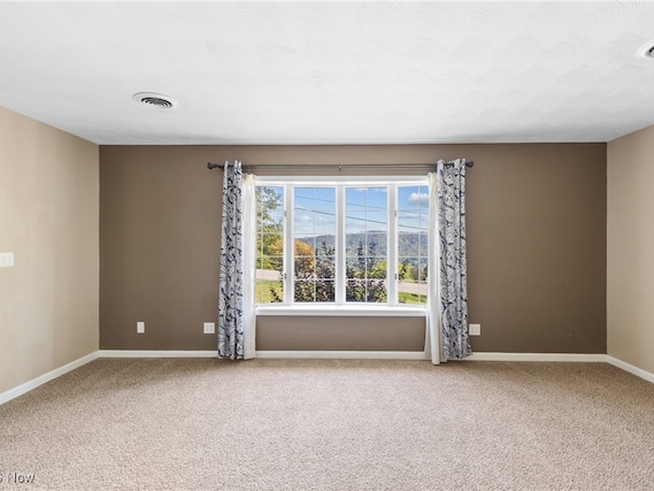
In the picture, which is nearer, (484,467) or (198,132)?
(484,467)

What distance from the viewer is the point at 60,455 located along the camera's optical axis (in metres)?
2.19

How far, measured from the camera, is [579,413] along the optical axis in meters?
2.60

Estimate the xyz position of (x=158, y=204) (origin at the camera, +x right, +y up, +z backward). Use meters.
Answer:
(-1.92, 0.47, -3.97)

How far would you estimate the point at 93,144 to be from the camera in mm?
3941

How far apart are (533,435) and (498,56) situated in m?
2.48

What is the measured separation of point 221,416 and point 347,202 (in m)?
2.51

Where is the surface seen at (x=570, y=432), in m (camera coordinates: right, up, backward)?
(1.70, -1.30, -2.34)

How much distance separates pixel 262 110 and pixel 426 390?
9.29ft

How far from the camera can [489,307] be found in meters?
3.77

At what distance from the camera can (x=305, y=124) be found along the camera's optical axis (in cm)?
325

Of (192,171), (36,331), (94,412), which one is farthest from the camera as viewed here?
(192,171)

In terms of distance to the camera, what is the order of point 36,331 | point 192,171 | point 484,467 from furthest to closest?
point 192,171 → point 36,331 → point 484,467

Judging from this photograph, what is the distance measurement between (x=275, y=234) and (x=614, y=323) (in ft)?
12.7

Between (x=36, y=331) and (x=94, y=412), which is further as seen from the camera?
(x=36, y=331)

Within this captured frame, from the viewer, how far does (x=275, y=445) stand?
2.26 meters

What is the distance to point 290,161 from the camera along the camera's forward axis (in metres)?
3.91

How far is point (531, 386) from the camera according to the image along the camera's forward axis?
3075 millimetres

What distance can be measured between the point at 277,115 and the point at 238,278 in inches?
70.1

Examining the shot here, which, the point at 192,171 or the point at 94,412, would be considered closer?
the point at 94,412

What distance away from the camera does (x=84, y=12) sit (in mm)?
1694

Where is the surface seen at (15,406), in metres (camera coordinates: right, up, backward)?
(-2.50, -1.29, -2.85)

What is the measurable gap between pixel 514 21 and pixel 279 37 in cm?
120
